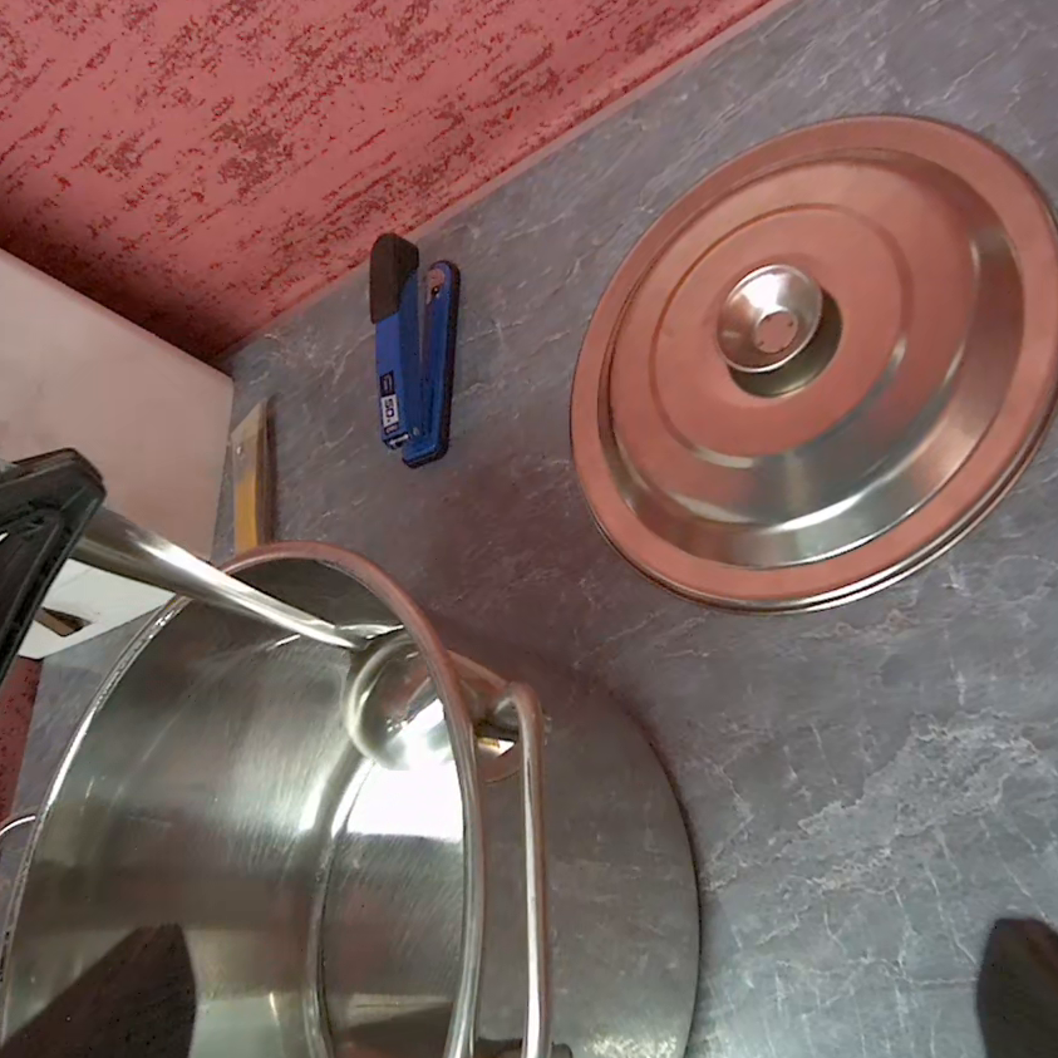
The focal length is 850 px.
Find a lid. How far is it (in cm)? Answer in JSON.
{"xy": [826, 355], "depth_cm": 41.0}
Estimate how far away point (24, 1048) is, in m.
0.074
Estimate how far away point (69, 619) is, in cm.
70.8
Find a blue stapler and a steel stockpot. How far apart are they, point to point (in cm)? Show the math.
Blue stapler: pixel (416, 298), depth ~ 58.9 cm
Steel stockpot: pixel (399, 826), depth ~ 47.4 cm
Gap across the image ~ 30.1 cm
Depth gap = 58.9 - 47.4 = 11.5 cm
Distance = sqrt(gap across the image**2 + depth gap**2) = sqrt(30.1**2 + 11.5**2) = 32.2 cm
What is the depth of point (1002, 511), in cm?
35.9
